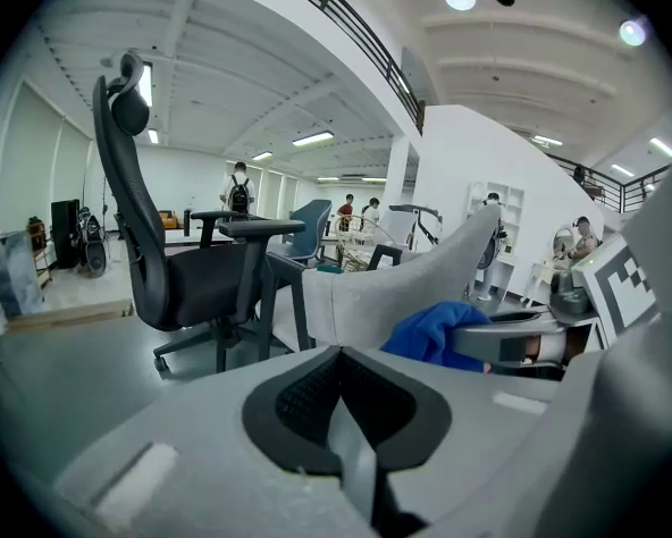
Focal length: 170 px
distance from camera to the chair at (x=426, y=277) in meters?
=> 0.20 m
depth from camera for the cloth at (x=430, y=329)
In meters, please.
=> 0.13 m
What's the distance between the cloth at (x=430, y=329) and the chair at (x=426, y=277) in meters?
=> 0.09 m
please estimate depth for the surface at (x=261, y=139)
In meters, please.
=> 3.53 m
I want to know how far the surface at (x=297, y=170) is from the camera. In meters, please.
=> 4.97 m
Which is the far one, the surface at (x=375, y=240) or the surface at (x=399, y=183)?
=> the surface at (x=399, y=183)
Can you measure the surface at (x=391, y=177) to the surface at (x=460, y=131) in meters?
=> 1.94 m
